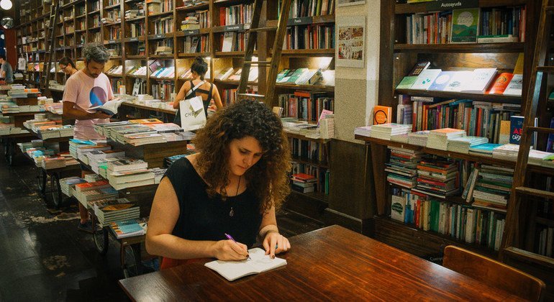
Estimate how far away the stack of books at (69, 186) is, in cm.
421.5
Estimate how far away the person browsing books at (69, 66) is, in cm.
756.6
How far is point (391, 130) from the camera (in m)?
3.768
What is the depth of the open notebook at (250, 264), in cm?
177.6
